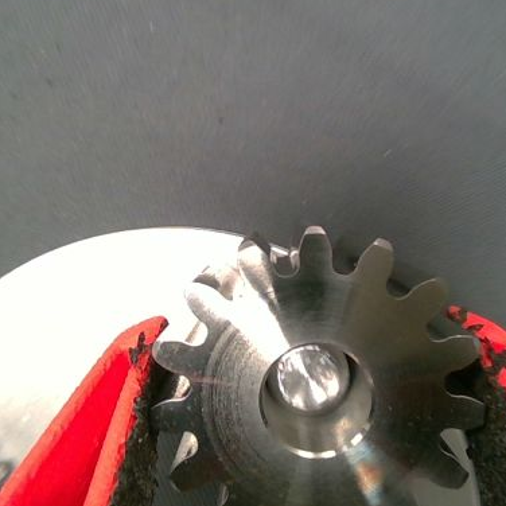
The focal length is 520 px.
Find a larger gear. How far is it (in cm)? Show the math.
Location: (339, 464)
Opposite edges: (179, 376), (446, 376)
Size in pixels = 446 − 179 = 267 px
Real size ≈ 3.9 cm
Distance = focal length × real size ÷ size in pixels = 520 × 3.9 ÷ 267 = 7.6 cm
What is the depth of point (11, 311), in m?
0.120
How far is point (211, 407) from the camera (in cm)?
7.4
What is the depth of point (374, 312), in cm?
7.5
